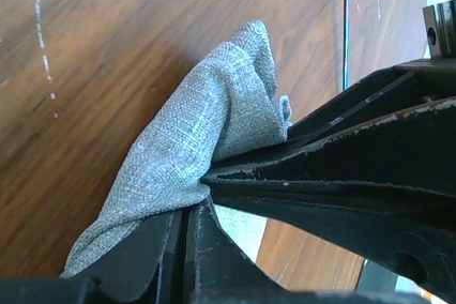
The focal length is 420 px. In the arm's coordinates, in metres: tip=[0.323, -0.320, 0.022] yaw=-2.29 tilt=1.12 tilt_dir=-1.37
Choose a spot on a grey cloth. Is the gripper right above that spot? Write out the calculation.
Grey cloth: pixel (222, 112)
Where the gripper would land: (188, 198)
Error right in the image ≈ 0.000 m
Error up in the image ≈ 0.030 m
Image right, in the arm's axes = (cos(yaw), sin(yaw)) = (cos(-2.29), sin(-2.29)) = (-0.659, -0.752)
Image up, in the arm's axes = (-sin(yaw), cos(yaw)) = (0.752, -0.659)
Move = error right × image right + error up × image up = 0.000 × (-0.659, -0.752) + 0.030 × (0.752, -0.659) = (0.023, -0.020) m
Goal = tip + move = (0.323, -0.320) + (0.023, -0.020) = (0.346, -0.340) m
Length of the move = √(0.023² + (-0.020)²) = 0.030 m
Lined up (within 0.02 m)? 0.030 ≥ 0.02, so no
